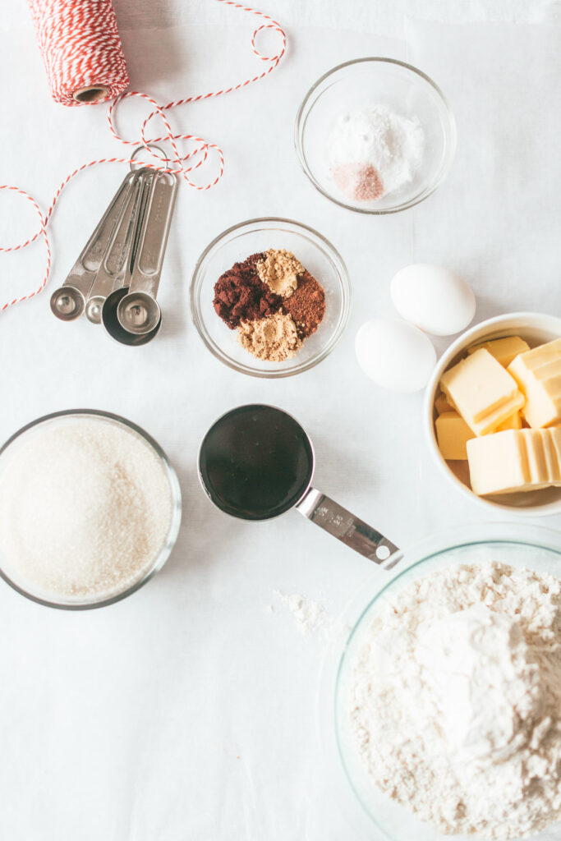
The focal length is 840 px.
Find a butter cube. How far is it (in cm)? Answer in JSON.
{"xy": [482, 391], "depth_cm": 49.6}
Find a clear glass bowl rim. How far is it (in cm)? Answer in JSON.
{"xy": [406, 204], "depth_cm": 54.6}
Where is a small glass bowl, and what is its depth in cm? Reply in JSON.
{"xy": [363, 95], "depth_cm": 56.5}
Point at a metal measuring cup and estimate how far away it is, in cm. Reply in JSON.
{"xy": [276, 476], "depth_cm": 53.1}
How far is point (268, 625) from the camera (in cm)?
54.0
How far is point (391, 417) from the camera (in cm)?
54.7
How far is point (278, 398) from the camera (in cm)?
54.8
